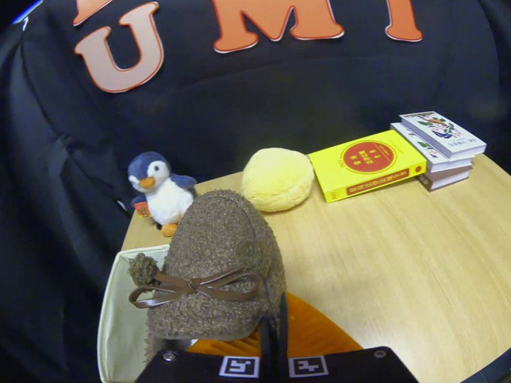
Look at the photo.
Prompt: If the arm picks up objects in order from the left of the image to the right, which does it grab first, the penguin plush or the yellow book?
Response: the penguin plush

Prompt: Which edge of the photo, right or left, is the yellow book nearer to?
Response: right

